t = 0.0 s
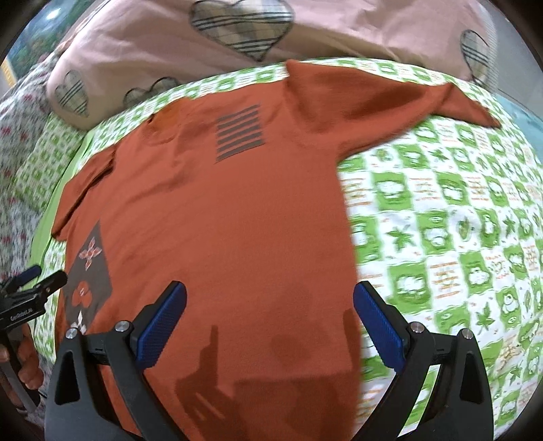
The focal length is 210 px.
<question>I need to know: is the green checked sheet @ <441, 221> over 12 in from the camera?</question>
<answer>no</answer>
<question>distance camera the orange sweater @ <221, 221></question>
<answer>8.2 in</answer>
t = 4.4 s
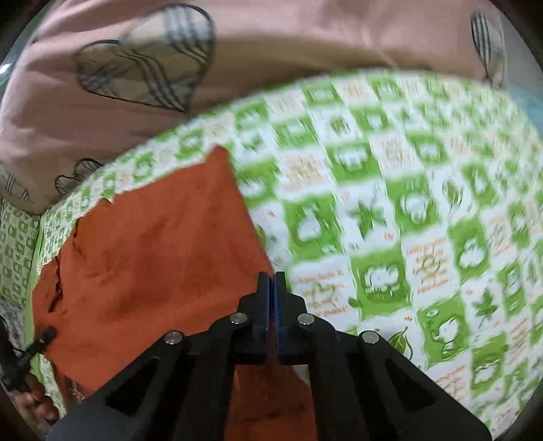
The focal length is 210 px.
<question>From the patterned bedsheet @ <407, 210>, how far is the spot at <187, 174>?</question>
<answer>7.0 in</answer>
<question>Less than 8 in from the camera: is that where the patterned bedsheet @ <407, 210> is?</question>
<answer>yes</answer>
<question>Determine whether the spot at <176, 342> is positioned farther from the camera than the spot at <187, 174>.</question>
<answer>no</answer>
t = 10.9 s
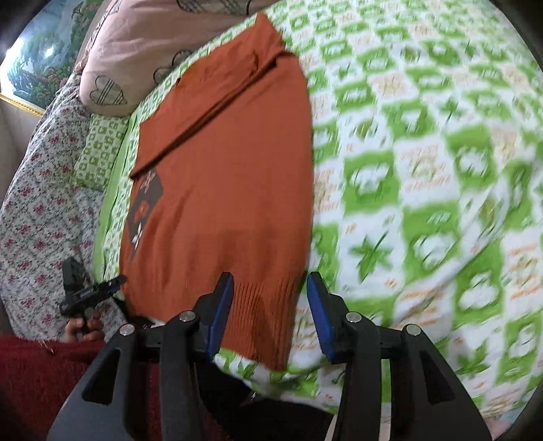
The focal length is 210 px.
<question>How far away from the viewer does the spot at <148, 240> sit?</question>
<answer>12.3 in</answer>
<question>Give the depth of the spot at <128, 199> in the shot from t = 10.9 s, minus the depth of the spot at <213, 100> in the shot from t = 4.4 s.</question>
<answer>9.6 in</answer>
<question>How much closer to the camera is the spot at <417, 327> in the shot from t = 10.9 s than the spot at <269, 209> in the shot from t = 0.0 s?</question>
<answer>5.3 in</answer>
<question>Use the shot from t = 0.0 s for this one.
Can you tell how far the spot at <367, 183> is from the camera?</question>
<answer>6.9 in</answer>
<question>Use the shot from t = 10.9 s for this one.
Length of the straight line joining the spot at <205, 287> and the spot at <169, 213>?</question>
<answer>5.8 in</answer>
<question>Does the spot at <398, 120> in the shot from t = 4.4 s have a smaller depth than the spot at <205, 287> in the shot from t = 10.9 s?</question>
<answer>yes</answer>
